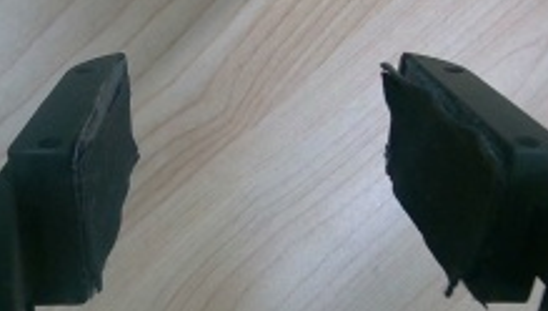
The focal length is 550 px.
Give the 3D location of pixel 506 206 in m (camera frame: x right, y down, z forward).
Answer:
(0.032, 0.007, 0.080)

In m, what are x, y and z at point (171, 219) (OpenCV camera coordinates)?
(-0.034, 0.021, 0.177)

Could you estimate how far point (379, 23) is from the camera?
190 mm

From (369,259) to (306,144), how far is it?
0.144 ft

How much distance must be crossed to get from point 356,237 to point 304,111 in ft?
0.149

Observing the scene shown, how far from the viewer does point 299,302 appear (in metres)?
0.185

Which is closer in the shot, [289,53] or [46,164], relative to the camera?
[46,164]

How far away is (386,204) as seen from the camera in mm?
190

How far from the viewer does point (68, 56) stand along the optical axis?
0.171m

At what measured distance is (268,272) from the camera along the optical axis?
0.183 metres

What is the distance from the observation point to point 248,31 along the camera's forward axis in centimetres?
18.2

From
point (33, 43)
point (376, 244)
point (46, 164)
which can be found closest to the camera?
point (46, 164)

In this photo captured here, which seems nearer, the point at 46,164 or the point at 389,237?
the point at 46,164

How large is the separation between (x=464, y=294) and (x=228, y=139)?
9.6 cm

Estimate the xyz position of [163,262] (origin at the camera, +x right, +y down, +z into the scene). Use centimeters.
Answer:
(-3.6, 3.4, 17.7)

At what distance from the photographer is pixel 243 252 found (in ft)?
0.596

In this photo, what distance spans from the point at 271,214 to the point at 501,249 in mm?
106

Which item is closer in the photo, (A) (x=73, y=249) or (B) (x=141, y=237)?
(A) (x=73, y=249)

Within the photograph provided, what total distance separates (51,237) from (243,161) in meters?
0.106

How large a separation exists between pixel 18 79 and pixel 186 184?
6.5cm

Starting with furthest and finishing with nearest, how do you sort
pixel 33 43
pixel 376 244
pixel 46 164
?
pixel 376 244
pixel 33 43
pixel 46 164

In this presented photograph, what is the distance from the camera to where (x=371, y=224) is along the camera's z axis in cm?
18.9

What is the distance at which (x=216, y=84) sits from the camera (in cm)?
18.0
